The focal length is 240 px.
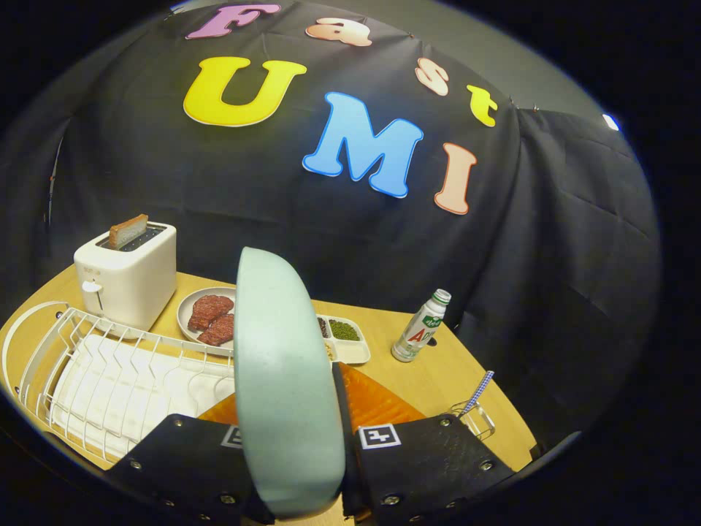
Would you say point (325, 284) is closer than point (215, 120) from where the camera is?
No

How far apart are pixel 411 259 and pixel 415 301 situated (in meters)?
0.195

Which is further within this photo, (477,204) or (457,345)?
(477,204)

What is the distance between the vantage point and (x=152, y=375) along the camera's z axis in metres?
0.211

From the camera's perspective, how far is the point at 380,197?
0.692m

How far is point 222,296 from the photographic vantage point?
43.9cm

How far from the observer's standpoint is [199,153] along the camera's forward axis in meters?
0.452

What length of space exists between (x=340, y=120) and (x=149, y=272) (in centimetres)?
63.2

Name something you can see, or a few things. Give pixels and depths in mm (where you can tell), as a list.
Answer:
- small wire basket (476, 416)
- dish rack (119, 380)
- orange mat (378, 405)
- plate (281, 380)
- bottle (421, 326): 441 mm
- divided tray (346, 339): 474 mm

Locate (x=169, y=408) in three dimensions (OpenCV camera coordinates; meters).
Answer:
(-0.220, 0.214, 0.180)

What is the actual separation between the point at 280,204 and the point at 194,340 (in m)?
0.433

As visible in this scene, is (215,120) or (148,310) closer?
(148,310)

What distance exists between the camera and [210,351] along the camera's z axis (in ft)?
0.854

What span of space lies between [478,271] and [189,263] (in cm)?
106.7

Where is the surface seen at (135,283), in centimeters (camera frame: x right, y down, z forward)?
(-30.0, 2.9, 23.5)

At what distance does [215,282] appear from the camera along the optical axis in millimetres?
513

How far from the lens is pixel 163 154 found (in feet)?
1.326

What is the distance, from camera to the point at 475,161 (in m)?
0.797
